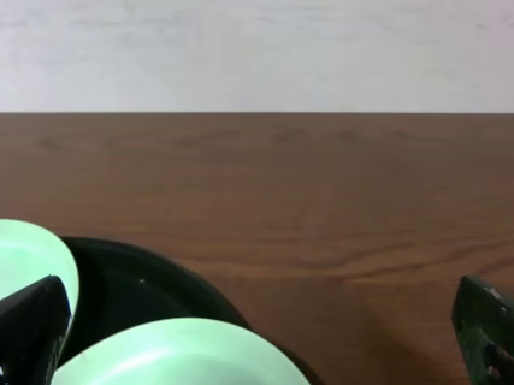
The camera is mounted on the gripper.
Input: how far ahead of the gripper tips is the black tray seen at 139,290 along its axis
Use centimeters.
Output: About 16.9 cm
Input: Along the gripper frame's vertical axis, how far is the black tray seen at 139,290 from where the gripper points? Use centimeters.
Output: Down: 14.8 cm
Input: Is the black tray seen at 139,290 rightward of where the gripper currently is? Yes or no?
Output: No
